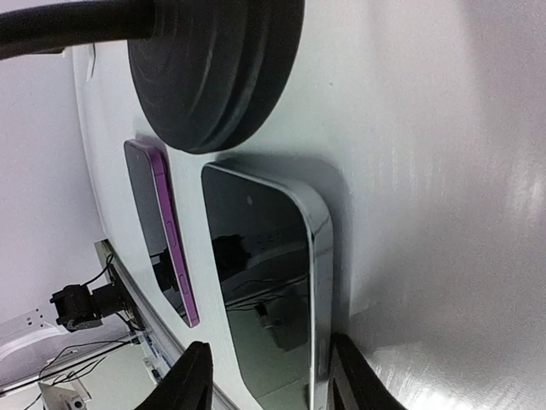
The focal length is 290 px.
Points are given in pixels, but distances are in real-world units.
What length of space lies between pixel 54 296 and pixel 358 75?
61.4cm

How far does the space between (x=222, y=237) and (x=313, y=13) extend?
8.9 centimetres

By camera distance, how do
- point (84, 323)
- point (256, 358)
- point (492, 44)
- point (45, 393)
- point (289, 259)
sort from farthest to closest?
1. point (45, 393)
2. point (84, 323)
3. point (256, 358)
4. point (289, 259)
5. point (492, 44)

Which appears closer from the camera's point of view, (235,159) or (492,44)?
(492,44)

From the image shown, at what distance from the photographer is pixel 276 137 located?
90 mm

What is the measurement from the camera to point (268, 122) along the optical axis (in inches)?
3.56

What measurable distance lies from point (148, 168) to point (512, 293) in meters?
0.18

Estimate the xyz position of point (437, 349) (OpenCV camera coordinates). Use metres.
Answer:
(0.046, 0.039, 0.063)

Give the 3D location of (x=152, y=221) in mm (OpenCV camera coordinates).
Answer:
(-82, 12, 199)

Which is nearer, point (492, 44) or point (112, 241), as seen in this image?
point (492, 44)

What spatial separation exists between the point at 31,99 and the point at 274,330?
727 millimetres

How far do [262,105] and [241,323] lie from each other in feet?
0.32

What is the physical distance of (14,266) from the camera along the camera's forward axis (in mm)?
527

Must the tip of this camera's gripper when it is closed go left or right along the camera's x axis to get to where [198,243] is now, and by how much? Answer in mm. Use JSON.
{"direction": "left", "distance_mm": 39}

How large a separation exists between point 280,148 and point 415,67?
0.160 feet

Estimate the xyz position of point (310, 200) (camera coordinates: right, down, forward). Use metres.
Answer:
(0.012, -0.001, 0.077)

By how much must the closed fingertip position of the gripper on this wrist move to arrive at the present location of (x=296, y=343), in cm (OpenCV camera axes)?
(1.1, -0.3, 0.3)

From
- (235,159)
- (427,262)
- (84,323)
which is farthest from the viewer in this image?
(84,323)

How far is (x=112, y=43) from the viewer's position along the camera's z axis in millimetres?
215

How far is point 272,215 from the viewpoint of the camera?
0.09m

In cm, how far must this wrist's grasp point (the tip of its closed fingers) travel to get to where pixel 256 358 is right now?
4.5

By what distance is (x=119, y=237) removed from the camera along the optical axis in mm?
443

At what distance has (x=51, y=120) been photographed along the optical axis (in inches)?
21.18

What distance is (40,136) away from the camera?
1.733 ft

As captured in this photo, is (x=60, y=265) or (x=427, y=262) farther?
(x=60, y=265)

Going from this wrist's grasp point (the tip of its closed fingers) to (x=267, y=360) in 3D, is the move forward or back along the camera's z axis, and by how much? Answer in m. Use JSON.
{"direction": "forward", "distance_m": 0.028}

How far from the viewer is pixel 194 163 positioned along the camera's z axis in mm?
139
